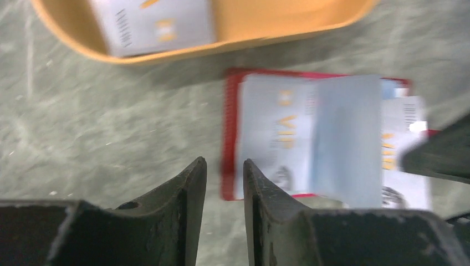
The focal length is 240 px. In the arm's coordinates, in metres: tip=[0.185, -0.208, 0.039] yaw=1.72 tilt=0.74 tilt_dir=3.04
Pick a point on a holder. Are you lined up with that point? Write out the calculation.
Holder: pixel (224, 167)
Where the gripper would land if it went straight down: (215, 148)
Error right in the picture ≈ 0.007 m
Error up in the picture ≈ -0.014 m
Picture right, in the arm's axes = (cos(yaw), sin(yaw)) = (cos(1.72), sin(1.72)) = (-0.149, 0.989)
Picture up, in the arm's axes = (-sin(yaw), cos(yaw)) = (-0.989, -0.149)
Move = error right * picture right + error up * picture up = 0.007 * (-0.149, 0.989) + (-0.014) * (-0.989, -0.149) = (0.013, 0.009) m
Goal = tip + move = (0.185, -0.208) + (0.013, 0.009) = (0.198, -0.199) m
Length of the move = sqrt(0.013^2 + 0.009^2) = 0.016 m
Lined up (within 0.02 m)? 0.016 < 0.02, so yes
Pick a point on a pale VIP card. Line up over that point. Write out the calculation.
Pale VIP card: pixel (277, 133)
Where the gripper would land if it went straight down: (215, 148)
Error right in the picture ≈ 0.046 m
Error up in the picture ≈ 0.013 m
Picture right, in the arm's axes = (cos(yaw), sin(yaw)) = (cos(1.72), sin(1.72)) = (-0.149, 0.989)
Picture up, in the arm's axes = (-sin(yaw), cos(yaw)) = (-0.989, -0.149)
Move = error right * picture right + error up * picture up = 0.046 * (-0.149, 0.989) + 0.013 * (-0.989, -0.149) = (-0.020, 0.044) m
Goal = tip + move = (0.185, -0.208) + (-0.020, 0.044) = (0.165, -0.164) m
Length of the move = sqrt((-0.020)^2 + 0.044^2) = 0.048 m
Already lined up (within 0.02 m)? 0.048 >= 0.02, so no
